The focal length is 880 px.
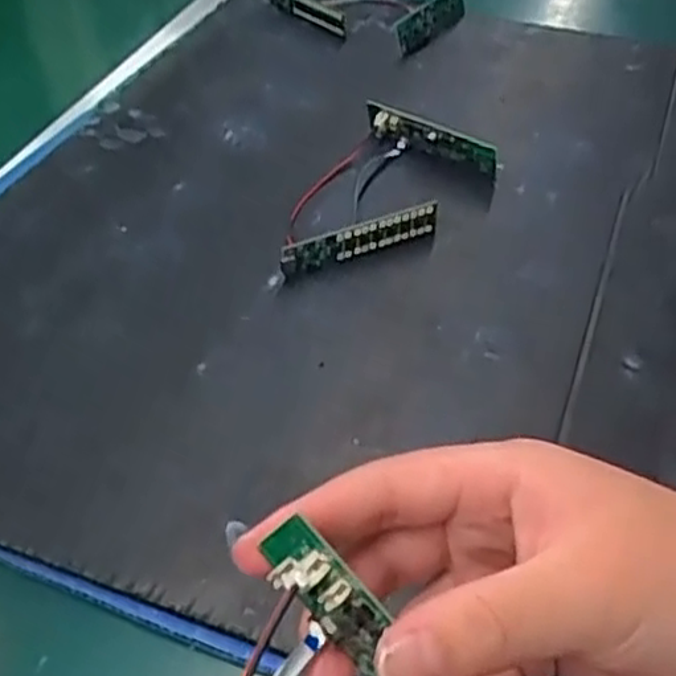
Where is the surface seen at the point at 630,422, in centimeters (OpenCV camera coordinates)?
(11.7, 3.4, 35.1)

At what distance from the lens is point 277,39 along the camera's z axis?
0.567 meters

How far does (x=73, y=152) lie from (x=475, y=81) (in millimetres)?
239

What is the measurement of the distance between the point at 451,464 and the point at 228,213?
24.7 centimetres

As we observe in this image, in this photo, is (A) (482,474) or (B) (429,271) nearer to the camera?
(A) (482,474)

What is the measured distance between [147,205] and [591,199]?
230 millimetres

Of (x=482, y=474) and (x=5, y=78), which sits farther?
(x=5, y=78)

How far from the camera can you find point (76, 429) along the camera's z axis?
0.347 metres

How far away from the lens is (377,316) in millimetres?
392

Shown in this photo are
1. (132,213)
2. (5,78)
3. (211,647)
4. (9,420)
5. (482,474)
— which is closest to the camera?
(482,474)

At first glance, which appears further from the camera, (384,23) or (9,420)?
(384,23)

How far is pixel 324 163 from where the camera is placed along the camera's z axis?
1.611 feet

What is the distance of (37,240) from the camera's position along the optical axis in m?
0.422

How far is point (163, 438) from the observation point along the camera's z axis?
34.5 centimetres

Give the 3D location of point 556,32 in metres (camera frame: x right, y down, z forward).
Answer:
(0.149, -0.209, 0.595)

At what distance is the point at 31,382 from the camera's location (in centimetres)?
36.1

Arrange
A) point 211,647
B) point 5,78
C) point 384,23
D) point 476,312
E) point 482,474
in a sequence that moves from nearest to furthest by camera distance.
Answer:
point 482,474 → point 211,647 → point 476,312 → point 384,23 → point 5,78

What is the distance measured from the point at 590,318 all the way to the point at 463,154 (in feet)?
0.419

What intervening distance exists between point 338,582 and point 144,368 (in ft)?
0.606

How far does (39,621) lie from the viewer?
30.1cm

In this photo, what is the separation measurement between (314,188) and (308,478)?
179 millimetres

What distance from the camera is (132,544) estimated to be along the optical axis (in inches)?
12.27

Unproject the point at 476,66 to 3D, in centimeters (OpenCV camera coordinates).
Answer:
(8.7, -16.9, 54.4)
